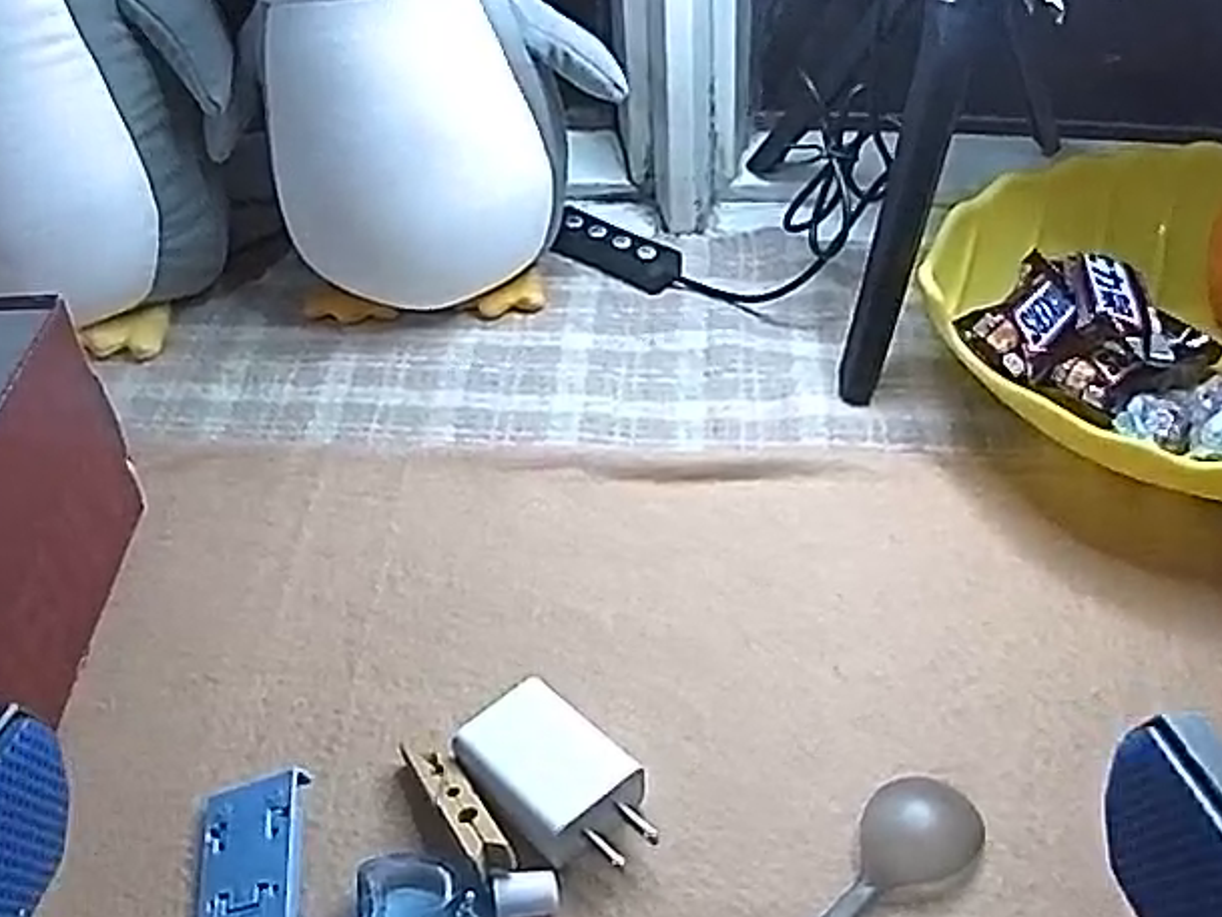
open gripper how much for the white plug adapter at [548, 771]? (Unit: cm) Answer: Roughly 4 cm
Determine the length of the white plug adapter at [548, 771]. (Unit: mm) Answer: Roughly 61 mm
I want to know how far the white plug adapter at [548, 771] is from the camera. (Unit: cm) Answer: Roughly 33 cm
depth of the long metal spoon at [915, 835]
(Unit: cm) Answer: Roughly 33 cm
